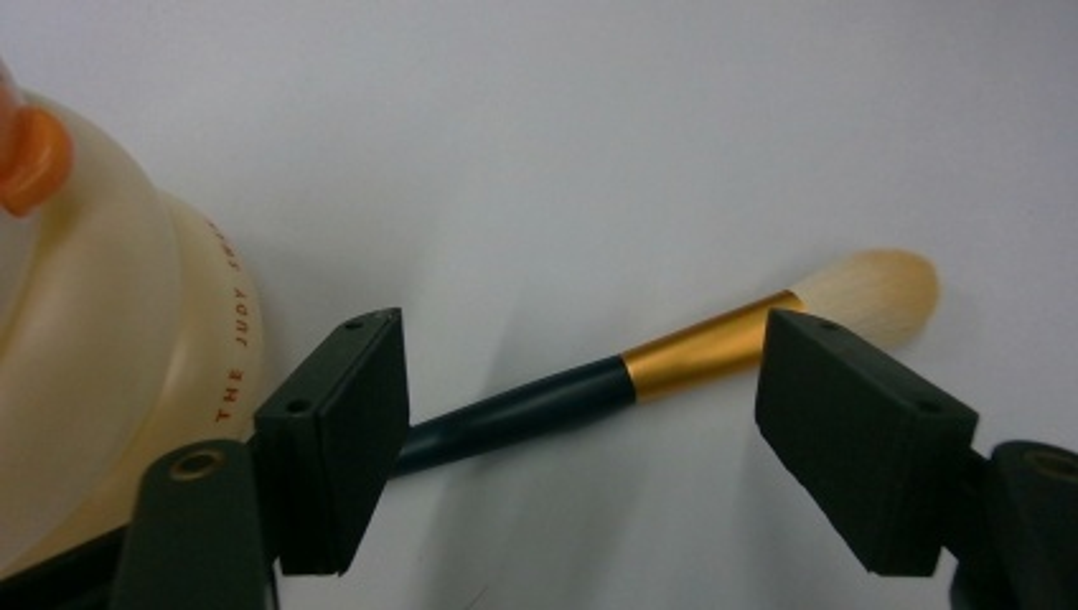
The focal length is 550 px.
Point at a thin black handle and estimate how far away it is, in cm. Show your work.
Position in the image: (570, 400)
Opposite edges: (502, 395), (517, 441)
Size in pixels = sqrt((517 - 502)**2 + (441 - 395)**2) = 48 px
True size ~ 1.1 cm
Distance from the camera = focal length * true size / size in pixels = 550 * 1.1 / 48 = 12.6 cm
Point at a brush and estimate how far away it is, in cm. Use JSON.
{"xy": [873, 293], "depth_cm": 13.1}
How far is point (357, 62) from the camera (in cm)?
18.5
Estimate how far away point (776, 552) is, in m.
0.12
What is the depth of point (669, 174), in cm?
16.2
